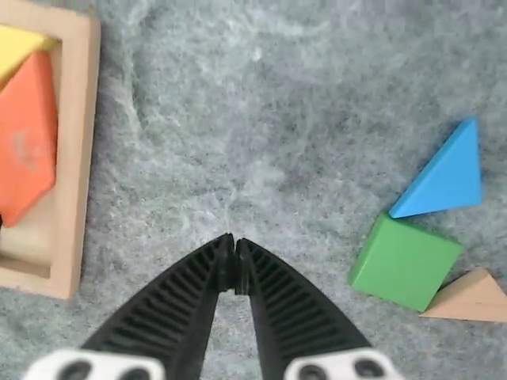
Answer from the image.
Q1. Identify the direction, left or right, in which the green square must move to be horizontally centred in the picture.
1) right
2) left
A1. 2)

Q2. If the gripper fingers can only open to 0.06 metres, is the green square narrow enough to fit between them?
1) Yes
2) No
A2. 1)

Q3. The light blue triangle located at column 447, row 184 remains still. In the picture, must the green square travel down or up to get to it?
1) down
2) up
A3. 2)

